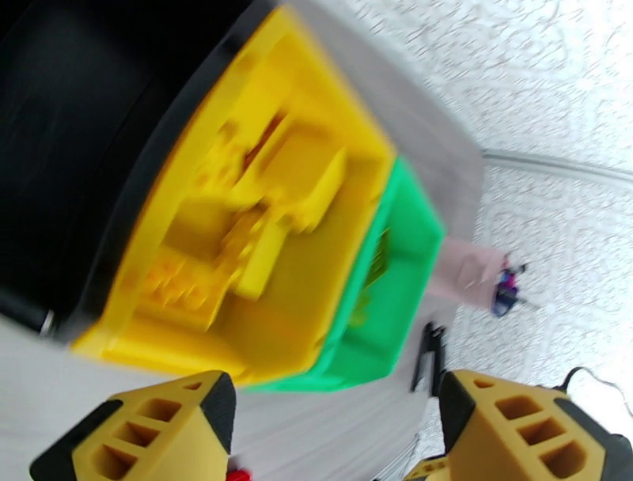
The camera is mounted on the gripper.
The forward distance from the fingertips along the approach axis to the black bin @ (80, 119) is 0.08 meters.
The forward distance from the fingertips along the approach axis to the yellow bin @ (198, 357) is 0.06 meters.
The horizontal offset in the image from the tool tip to the black bin @ (80, 119) is 0.13 meters to the left.
